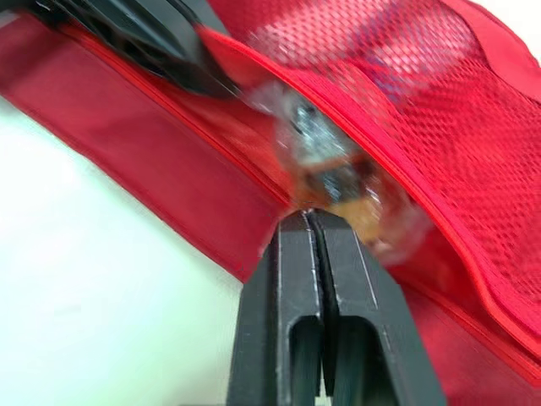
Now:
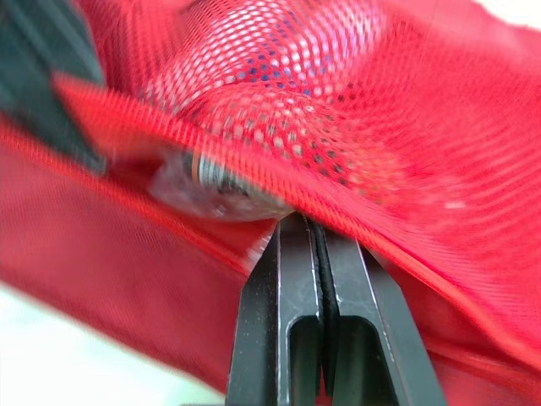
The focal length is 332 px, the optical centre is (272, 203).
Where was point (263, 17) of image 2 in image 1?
out of view
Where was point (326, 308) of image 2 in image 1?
on the gripper
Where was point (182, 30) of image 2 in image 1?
out of view
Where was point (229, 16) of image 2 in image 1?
out of view
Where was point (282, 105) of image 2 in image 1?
moved
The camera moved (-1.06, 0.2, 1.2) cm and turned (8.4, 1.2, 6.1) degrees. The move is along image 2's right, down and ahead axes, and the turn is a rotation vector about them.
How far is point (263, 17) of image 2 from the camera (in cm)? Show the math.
In image 1: out of view, so can't triangulate
Depth ~ 12.0 cm
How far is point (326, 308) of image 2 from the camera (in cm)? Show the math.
In image 1: it moves with the camera, so can't triangulate
Depth ~ 6.2 cm
